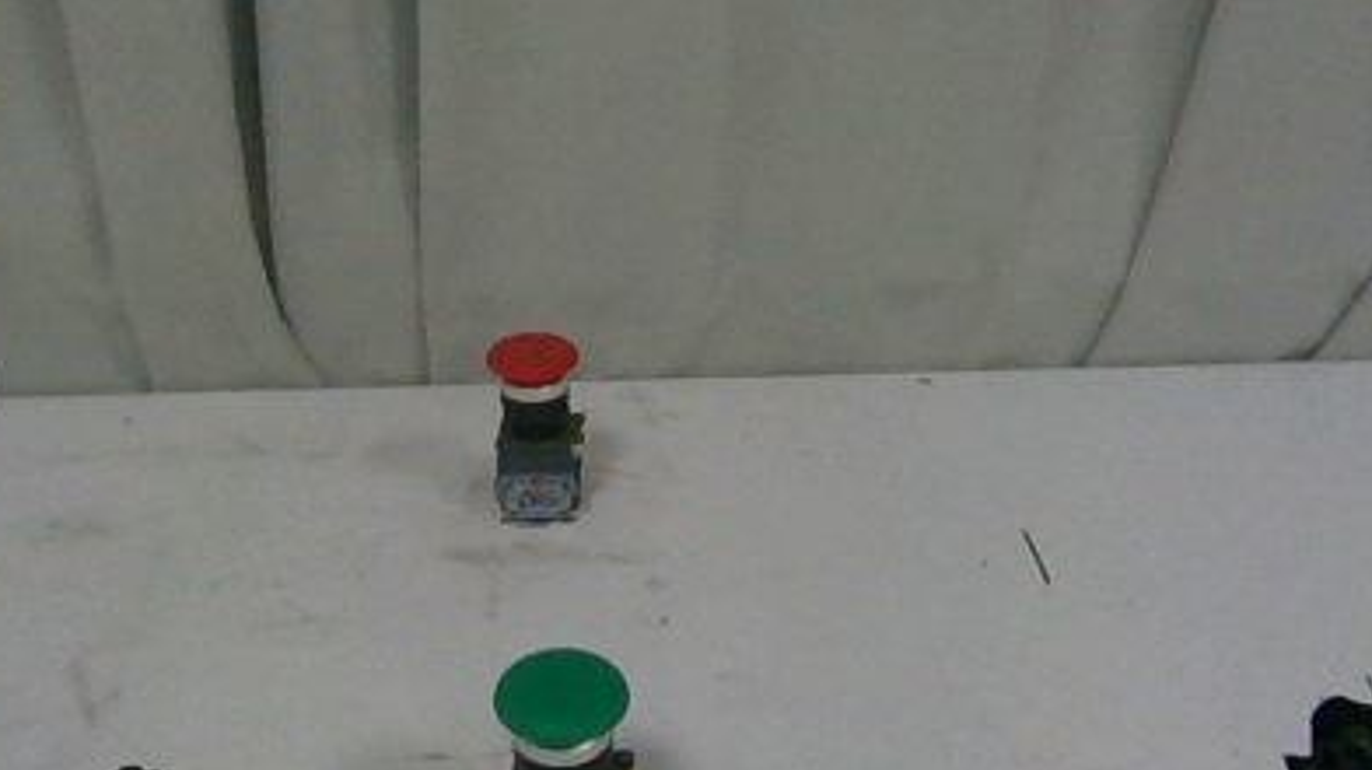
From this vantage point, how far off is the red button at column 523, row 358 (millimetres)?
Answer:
About 573mm.
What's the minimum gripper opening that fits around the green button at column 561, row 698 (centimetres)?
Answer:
About 3.6cm.
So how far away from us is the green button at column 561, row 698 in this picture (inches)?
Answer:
About 15.1in.
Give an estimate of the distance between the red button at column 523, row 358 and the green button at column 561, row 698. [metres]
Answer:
About 0.219m.
